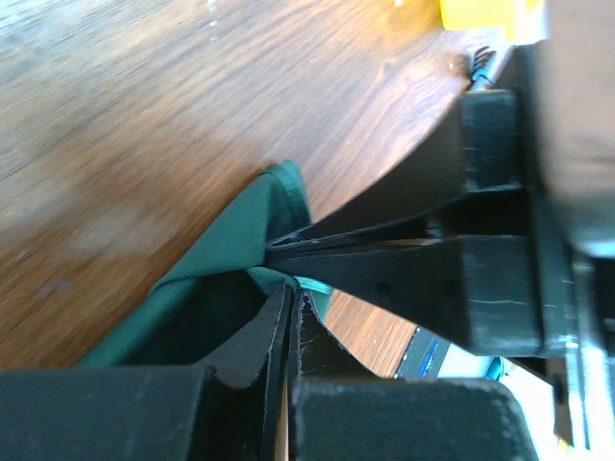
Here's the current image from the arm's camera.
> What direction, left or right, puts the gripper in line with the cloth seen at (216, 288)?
Going by the photo, left.
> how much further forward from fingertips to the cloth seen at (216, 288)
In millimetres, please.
I'd say 7 millimetres.
